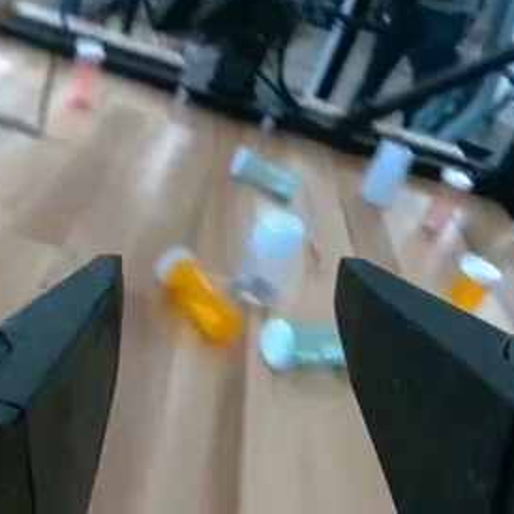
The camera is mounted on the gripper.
Query: Tell me the width of the white cap at <280, 231> in the real world.
Result: That'd be about 3.5 centimetres.
